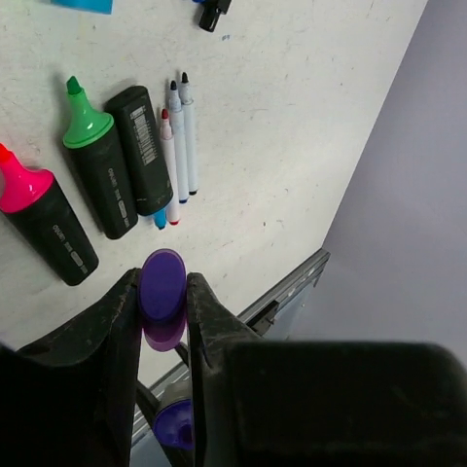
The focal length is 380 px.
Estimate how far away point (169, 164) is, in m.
0.24
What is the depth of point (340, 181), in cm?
58.1
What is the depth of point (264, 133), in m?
0.32
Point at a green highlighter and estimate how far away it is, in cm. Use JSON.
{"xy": [90, 138], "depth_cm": 17.1}
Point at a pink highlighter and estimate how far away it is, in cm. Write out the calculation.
Location: (34, 203)
Edges: (20, 231), (63, 192)
Apparent size = √((63 - 20)² + (231 - 192)²) = 58 px
Physical size ≈ 2.6 cm
Depth = focal length · physical size / apparent size = 380 · 2.6 / 58 = 17.0 cm
